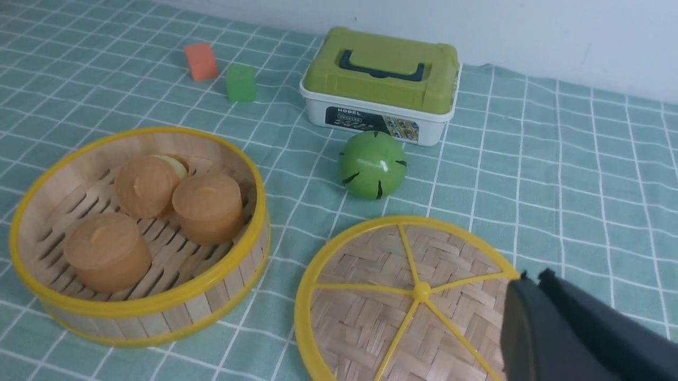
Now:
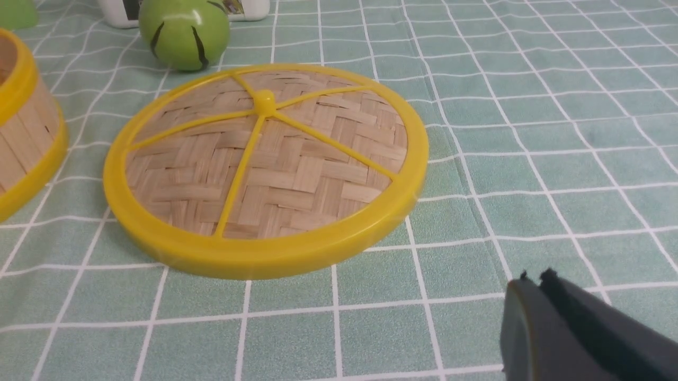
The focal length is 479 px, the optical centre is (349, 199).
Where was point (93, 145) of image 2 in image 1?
[287, 262]
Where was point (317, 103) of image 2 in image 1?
[460, 293]
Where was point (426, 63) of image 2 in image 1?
[563, 248]
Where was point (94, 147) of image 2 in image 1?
[288, 264]
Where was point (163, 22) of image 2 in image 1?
[358, 171]
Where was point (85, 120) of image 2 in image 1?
[284, 232]
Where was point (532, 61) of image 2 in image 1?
[661, 275]
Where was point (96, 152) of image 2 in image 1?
[289, 269]
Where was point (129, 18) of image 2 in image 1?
[326, 122]
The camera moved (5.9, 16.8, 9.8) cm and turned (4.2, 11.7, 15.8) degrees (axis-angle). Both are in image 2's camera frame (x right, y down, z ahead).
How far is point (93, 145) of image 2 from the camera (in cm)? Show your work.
Match in image 1: (287, 262)
Lens distortion: small
Corrected for the turn = (287, 262) rotated by (-4.2, -11.7, -15.8) degrees = (209, 331)
Disparity in y = 331 − 145 = 186 px
Pixels from centre = 331 − 199 = 132 px
Depth = (focal length × move down − pixels from centre × move ahead) / disparity = (479 × 16.8 − 132 × 9.8) / 186 = (8047.2 − 1293.6) / 186 = 6753.6 / 186 = 36.3 cm
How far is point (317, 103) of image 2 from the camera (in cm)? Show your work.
Match in image 1: (460, 293)
Lens distortion: small
Corrected for the turn = (460, 293) rotated by (-4.2, -11.7, -15.8) degrees = (388, 306)
Disparity in y = 306 − 103 = 203 px
Pixels from centre = 306 − 199 = 107 px
Depth = (focal length × move down − pixels from centre × move ahead) / disparity = (479 × 16.8 − 107 × 9.8) / 203 = (8047.2 − 1048.6) / 203 = 6998.6 / 203 = 34.5 cm
